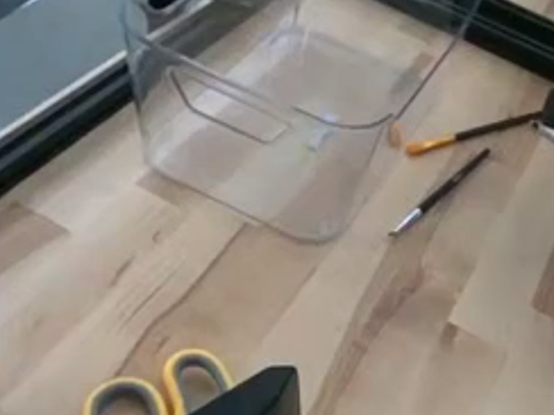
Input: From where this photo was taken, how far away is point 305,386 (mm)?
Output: 404
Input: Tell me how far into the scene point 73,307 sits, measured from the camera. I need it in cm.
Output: 42.6
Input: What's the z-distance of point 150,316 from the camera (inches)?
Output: 16.8
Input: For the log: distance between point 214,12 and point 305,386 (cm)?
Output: 33.0
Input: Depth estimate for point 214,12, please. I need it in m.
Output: 0.609
